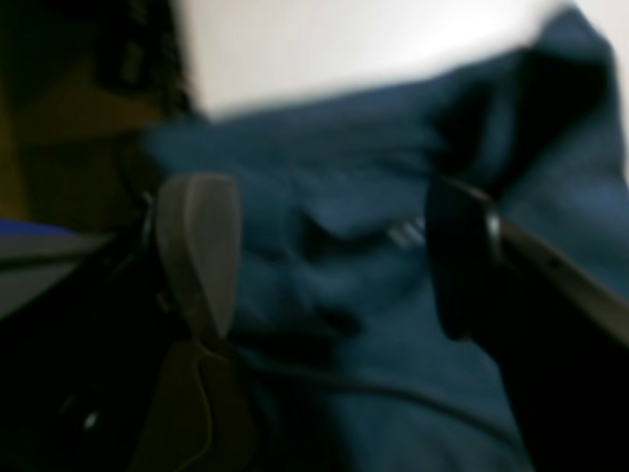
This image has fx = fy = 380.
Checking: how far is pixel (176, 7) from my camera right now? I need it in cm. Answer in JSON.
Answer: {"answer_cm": 18.3}
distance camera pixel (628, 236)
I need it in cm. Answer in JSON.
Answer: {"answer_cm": 19.7}
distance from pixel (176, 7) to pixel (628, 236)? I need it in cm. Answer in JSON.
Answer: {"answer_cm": 25.9}
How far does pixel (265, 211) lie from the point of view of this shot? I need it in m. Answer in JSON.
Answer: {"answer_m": 0.174}
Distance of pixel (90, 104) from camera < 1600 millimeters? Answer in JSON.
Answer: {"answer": true}
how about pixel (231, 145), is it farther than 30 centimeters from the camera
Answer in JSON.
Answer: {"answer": false}
